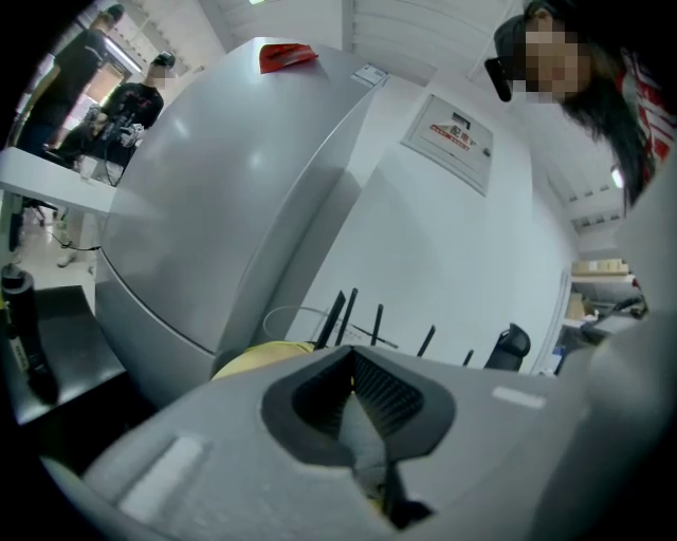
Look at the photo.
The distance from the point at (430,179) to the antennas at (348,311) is 632 millimeters.
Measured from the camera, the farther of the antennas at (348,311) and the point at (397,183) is the point at (397,183).
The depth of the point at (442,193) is 550 millimeters.
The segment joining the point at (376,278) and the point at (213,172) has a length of 530 millimeters.
